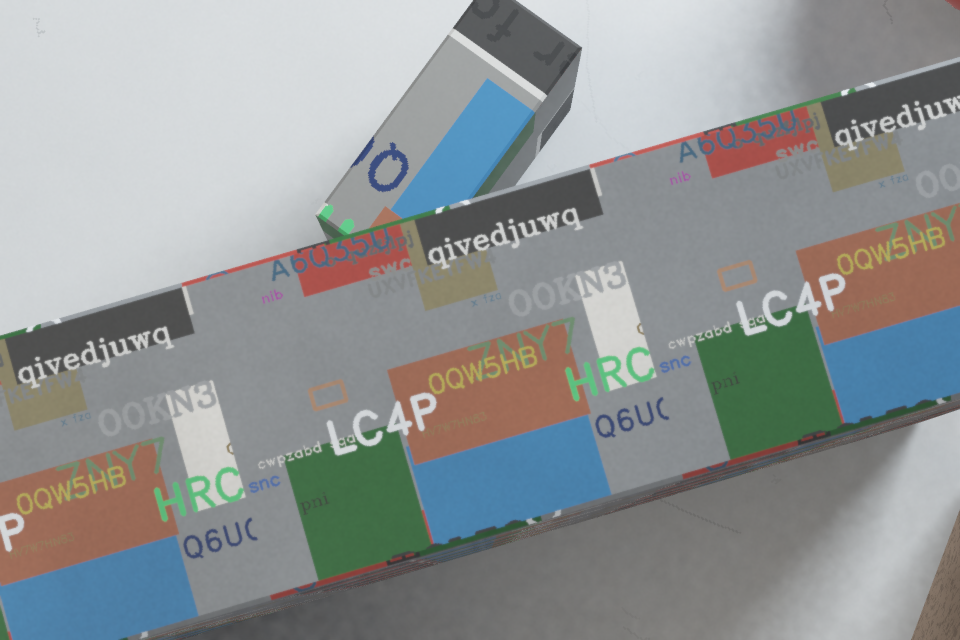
estimated depth of the box seen at (462,120) (metres) = 0.625
d(the box seen at (462,120), the point at (28,367)) (metres) = 0.237
camera range to the point at (248,381) (metres) = 0.404
line length the point at (373,180) to the point at (307,418) (metres) = 0.225
camera range to the point at (326,427) (metres) = 0.403
distant one of the point at (307,418), the point at (373,180) = point at (373,180)
the point at (473,389) distance from lens (metres) = 0.404
direct distance the point at (473,389)–the point at (326,427) (metres) = 0.023
